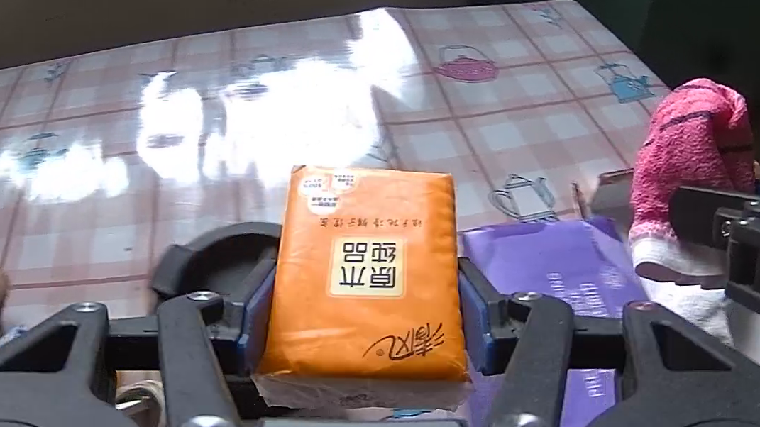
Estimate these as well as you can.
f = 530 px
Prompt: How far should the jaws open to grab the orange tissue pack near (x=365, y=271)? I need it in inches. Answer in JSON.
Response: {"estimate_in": 1.8}

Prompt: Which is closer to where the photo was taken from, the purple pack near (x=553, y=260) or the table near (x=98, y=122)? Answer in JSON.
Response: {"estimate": "purple pack"}

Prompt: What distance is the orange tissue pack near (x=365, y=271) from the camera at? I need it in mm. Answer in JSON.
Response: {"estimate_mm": 134}

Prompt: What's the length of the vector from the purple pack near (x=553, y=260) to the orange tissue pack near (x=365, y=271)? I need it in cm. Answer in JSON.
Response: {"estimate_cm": 15.8}

